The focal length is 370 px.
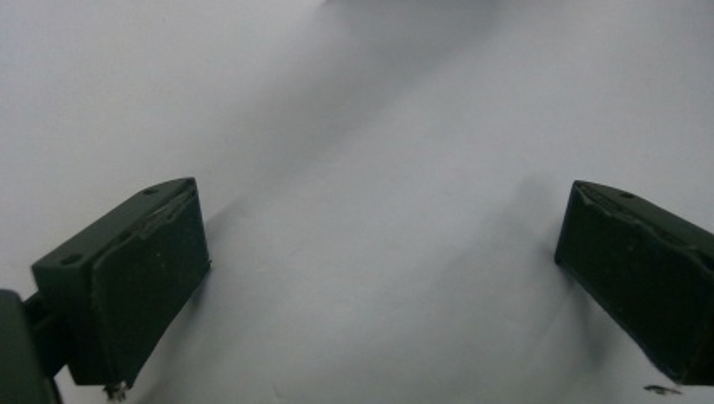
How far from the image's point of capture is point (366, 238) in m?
0.099

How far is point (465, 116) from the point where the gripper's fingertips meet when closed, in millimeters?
43

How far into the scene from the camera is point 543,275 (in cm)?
9.6

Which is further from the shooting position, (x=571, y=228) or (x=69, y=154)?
(x=69, y=154)

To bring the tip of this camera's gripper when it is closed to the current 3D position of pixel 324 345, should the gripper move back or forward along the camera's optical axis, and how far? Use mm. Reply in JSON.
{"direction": "back", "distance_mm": 25}

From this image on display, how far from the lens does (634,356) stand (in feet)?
0.290

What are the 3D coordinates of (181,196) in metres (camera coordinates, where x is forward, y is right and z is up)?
(0.076, -0.037, 0.001)

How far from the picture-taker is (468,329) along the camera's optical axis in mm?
91

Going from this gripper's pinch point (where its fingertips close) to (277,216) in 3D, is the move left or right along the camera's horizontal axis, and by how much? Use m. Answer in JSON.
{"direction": "left", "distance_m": 0.032}

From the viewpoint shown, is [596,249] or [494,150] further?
[494,150]

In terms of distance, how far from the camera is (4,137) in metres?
0.110

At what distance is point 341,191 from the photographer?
105mm

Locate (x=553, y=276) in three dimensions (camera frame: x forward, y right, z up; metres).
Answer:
(0.096, 0.052, -0.020)

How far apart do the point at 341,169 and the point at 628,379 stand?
90 mm

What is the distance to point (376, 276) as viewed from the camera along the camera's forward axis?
3.75 inches

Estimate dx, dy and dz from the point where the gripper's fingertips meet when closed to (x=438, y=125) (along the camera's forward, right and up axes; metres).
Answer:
(0.001, 0.016, 0.032)

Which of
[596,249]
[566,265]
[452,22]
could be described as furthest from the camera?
[452,22]

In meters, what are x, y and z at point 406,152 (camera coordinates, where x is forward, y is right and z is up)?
(0.110, 0.015, 0.015)

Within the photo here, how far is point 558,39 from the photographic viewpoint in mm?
130

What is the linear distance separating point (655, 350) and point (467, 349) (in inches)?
1.49

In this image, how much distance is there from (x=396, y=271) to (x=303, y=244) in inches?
1.01

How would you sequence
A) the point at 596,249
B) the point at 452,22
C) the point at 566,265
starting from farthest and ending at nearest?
the point at 452,22 → the point at 566,265 → the point at 596,249

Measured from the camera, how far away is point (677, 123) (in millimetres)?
116

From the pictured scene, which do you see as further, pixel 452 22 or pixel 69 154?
pixel 452 22

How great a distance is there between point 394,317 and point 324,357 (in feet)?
0.065

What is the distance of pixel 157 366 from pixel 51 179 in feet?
0.211

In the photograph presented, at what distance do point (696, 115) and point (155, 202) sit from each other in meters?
0.159
